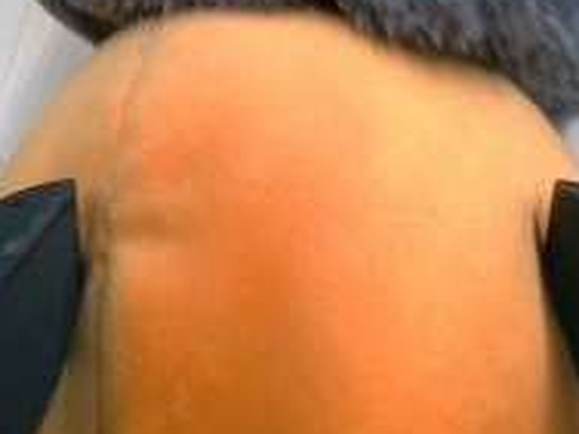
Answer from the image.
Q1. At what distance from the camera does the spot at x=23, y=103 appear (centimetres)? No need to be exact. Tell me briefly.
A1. Roughly 22 cm.

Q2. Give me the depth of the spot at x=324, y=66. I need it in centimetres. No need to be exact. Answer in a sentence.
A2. The camera is 9 cm from the spot at x=324, y=66.

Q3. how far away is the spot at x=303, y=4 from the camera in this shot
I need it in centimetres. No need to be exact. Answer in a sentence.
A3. The camera is 10 cm from the spot at x=303, y=4.

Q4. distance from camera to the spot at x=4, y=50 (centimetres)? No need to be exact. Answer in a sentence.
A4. The depth is 23 cm.

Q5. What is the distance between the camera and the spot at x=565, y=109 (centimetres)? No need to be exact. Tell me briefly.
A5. Roughly 12 cm from the viewpoint.

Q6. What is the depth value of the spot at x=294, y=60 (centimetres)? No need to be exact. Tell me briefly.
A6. Depth: 9 cm.

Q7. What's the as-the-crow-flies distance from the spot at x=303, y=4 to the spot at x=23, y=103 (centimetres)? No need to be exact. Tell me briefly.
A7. Somewhere around 15 cm.

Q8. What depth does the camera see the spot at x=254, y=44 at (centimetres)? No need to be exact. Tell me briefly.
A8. About 10 cm.

